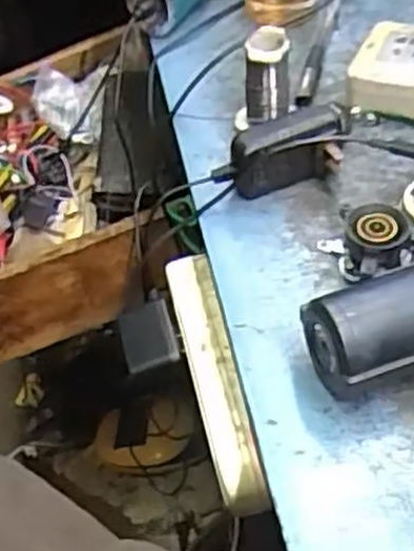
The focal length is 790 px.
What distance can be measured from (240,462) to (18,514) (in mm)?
138

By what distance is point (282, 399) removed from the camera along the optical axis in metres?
0.414

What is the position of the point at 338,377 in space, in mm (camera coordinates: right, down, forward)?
(67, 52, 397)

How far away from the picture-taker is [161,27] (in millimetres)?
667

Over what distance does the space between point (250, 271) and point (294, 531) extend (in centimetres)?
17.2

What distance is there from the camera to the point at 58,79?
824mm

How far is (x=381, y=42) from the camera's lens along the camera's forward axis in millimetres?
578

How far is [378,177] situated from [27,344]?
1.173 feet

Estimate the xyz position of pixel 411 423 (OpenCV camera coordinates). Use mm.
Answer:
(106, 77, 400)

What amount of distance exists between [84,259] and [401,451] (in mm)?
360

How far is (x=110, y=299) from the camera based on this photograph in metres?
0.707

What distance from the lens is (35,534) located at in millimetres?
323

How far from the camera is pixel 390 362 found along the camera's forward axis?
387mm

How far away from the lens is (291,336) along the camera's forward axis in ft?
1.457

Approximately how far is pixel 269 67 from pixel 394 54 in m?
0.098

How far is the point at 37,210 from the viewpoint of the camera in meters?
0.735

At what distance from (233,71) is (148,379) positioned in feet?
2.801

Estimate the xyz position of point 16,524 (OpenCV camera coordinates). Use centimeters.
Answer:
(-8.1, 10.6, 32.8)
